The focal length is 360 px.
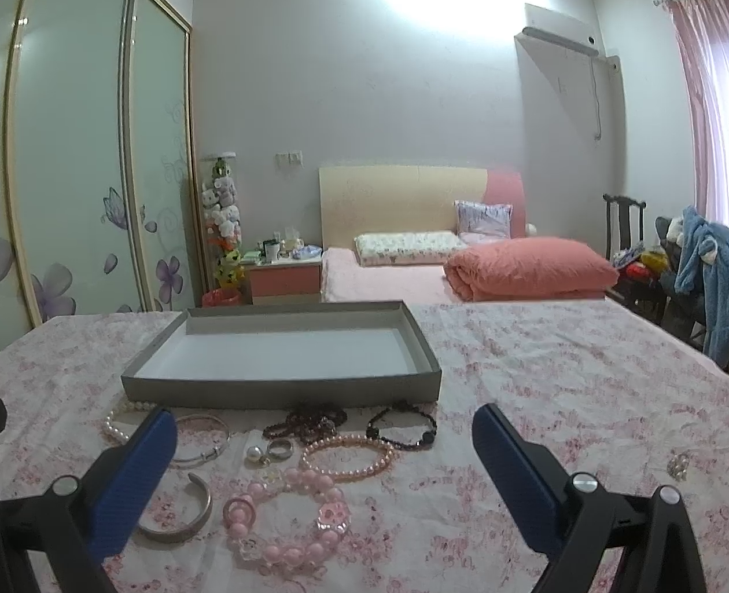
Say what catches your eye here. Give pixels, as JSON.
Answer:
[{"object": "chunky pink bracelet", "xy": [288, 524]}]

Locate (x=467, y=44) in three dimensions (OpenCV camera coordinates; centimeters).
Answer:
(82.9, -188.2, 210.4)

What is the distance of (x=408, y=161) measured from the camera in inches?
92.10

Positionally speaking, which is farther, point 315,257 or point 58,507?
point 315,257

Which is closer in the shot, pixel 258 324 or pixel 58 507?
pixel 58 507

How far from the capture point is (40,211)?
2.649 feet

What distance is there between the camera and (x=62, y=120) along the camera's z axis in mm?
846

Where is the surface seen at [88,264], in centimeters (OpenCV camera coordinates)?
(-110.2, -14.2, 111.6)

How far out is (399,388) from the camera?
0.32 meters

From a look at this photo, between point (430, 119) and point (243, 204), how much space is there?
1.45 meters

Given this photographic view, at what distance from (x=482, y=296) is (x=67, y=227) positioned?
163.7cm

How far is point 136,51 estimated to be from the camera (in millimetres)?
1249

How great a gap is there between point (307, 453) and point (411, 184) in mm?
2275

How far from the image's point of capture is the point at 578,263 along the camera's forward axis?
127.9 centimetres

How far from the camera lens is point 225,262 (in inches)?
86.50

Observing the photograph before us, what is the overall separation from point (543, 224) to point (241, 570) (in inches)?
114.58

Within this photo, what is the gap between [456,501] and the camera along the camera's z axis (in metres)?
0.21
